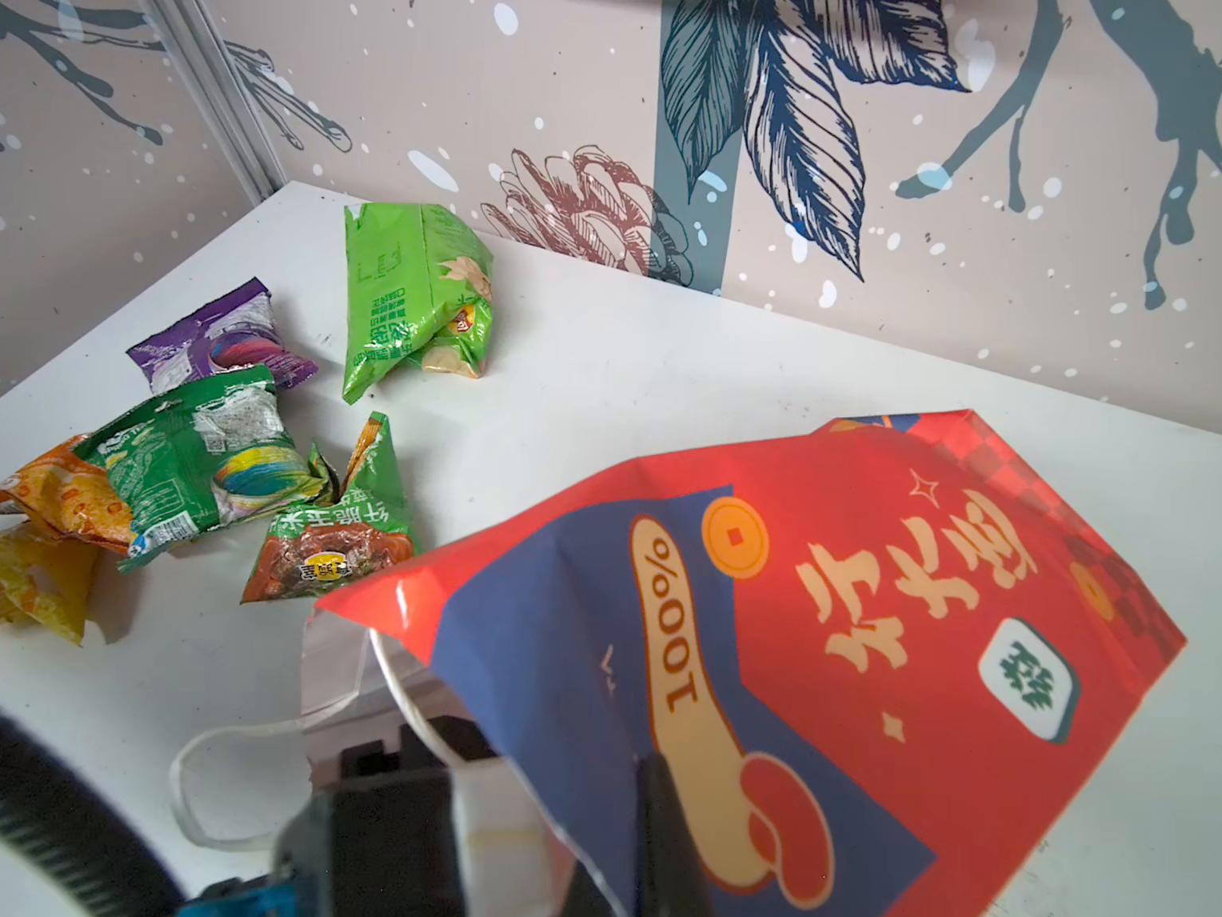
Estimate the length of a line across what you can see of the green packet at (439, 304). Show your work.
Physical size ≈ 12.8 cm
Endpoints: (349, 303), (490, 305)
Apparent size = √((490 − 349)² + (305 − 303)²) = 141 px
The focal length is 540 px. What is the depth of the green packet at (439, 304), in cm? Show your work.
Distance = focal length × physical size ÷ apparent size = 540 × 12.8 ÷ 141 = 49.0 cm
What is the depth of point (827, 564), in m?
0.149
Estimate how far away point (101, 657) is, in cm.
37.7
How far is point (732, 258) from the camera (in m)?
0.580
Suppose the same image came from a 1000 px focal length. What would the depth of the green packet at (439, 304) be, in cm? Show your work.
Distance = focal length × physical size ÷ apparent size = 1000 × 12.8 ÷ 141 = 90.8 cm
